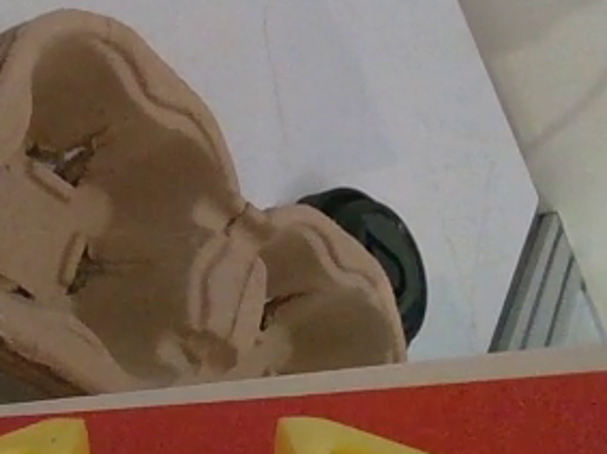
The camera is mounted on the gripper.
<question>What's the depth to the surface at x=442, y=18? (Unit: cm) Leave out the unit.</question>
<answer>64.7</answer>
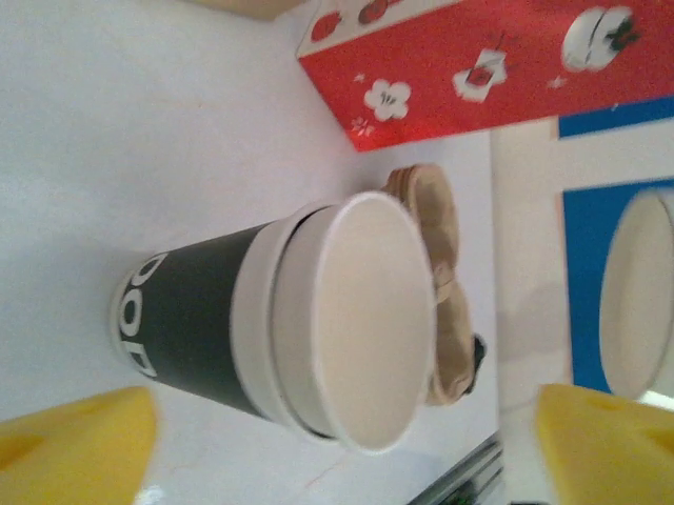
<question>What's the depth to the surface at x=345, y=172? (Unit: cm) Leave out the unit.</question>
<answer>36.8</answer>
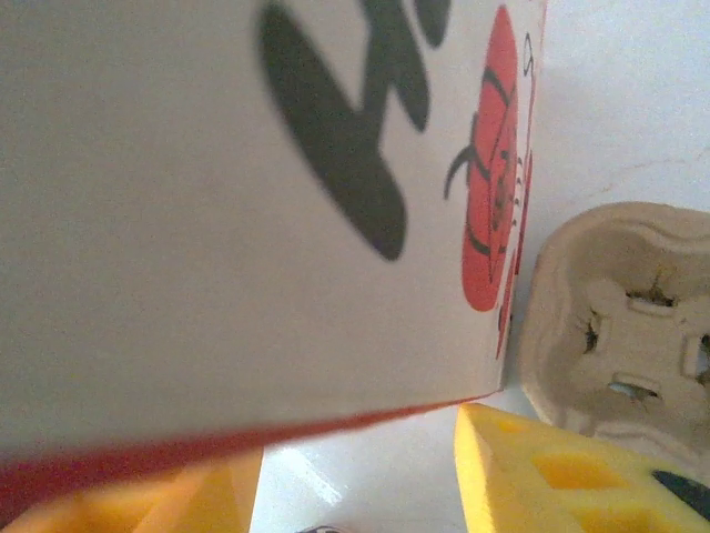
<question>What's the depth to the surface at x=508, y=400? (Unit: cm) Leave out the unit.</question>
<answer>23.8</answer>
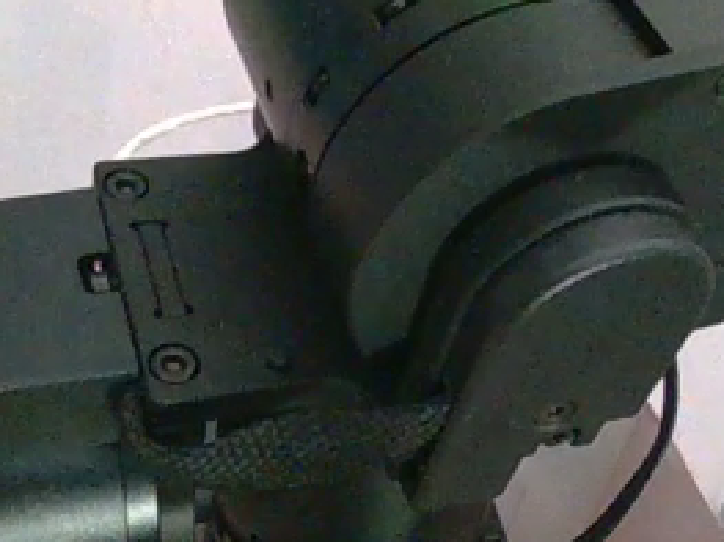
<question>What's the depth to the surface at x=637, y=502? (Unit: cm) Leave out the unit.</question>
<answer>27.6</answer>
